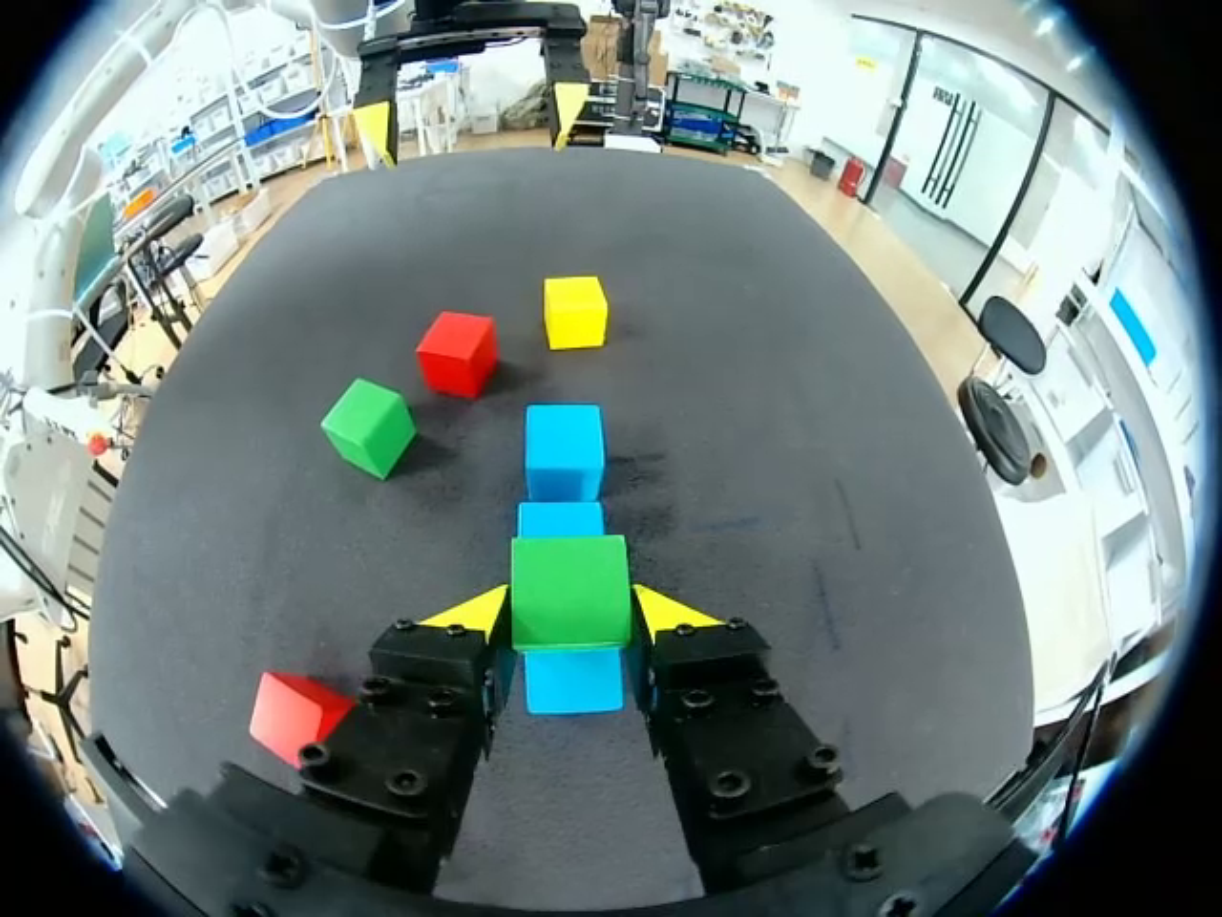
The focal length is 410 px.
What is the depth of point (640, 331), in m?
0.24
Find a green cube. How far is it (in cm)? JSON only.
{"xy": [371, 428], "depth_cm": 15.4}
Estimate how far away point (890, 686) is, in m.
0.13
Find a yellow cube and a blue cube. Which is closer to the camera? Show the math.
Yellow cube: pixel (575, 304), depth ≈ 20.5 cm
Blue cube: pixel (566, 459), depth ≈ 15.3 cm
Compare the depths: 15.3 < 20.5
Closer to the camera: blue cube
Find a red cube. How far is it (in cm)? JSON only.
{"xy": [455, 354], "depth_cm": 18.0}
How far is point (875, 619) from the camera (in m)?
0.15
